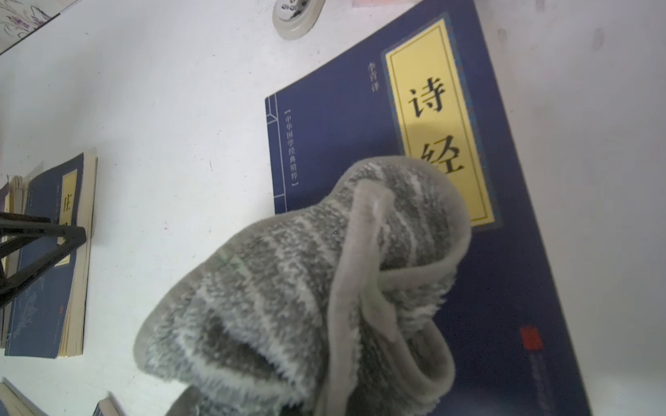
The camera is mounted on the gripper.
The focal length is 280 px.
Along the camera's viewing axis, the point at (x=344, y=125) is 6.2 inches out.
Along the camera's viewing axis, the point at (x=565, y=294) is 4.9 inches out.
Along the camera's viewing axis, the point at (x=430, y=94) is 5.5 inches out.
Along the camera's viewing axis, the point at (x=414, y=63) is 5.7 inches out.
Along the camera's viewing axis, the point at (x=226, y=192) is 7.9 inches out.
Along the camera's viewing axis, the point at (x=623, y=313) is 4.6 inches out.
